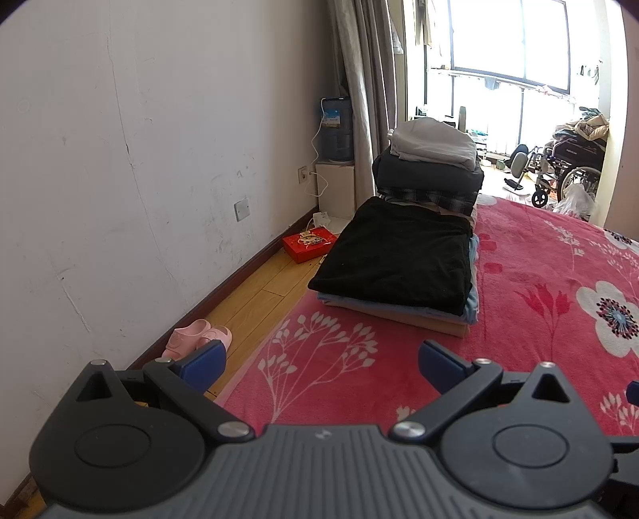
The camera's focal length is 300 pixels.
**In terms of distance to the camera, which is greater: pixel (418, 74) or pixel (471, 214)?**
pixel (418, 74)

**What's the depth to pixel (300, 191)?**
1.65 m

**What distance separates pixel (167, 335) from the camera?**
1.02 m

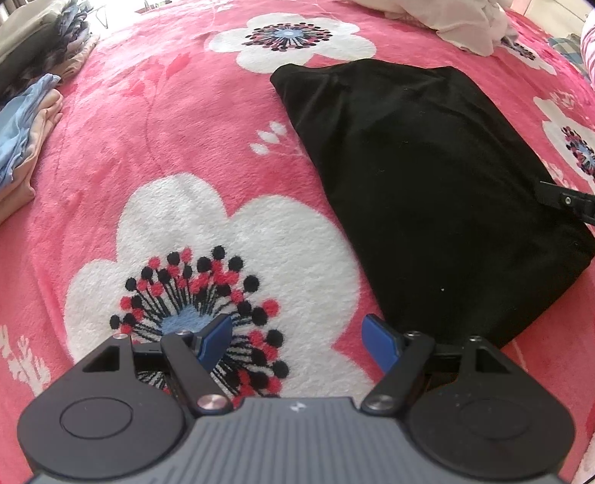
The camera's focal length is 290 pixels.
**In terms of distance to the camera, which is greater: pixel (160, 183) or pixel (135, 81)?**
pixel (135, 81)

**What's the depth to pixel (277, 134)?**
0.23 m

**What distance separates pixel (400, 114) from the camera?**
0.21 m

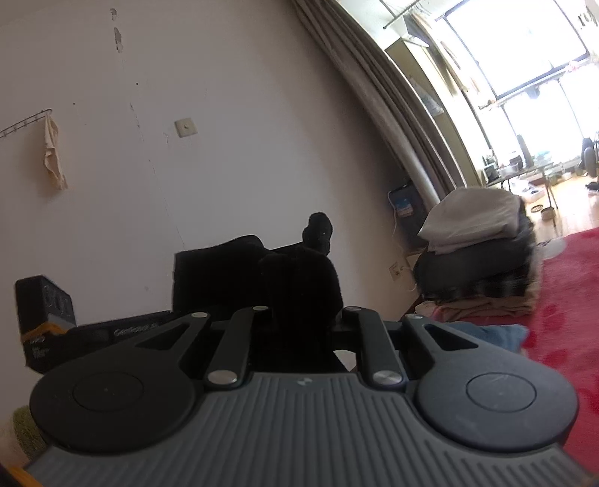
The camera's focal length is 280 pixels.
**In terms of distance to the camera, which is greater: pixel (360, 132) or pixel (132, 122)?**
pixel (360, 132)

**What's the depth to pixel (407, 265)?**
1.60 m

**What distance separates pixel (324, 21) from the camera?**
1.47 m

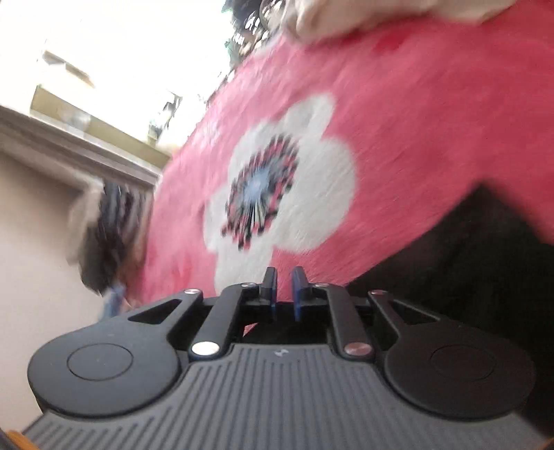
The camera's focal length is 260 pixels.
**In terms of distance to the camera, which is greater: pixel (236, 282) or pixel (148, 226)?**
pixel (148, 226)

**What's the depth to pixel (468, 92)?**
0.13 m

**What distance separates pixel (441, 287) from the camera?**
0.10 m

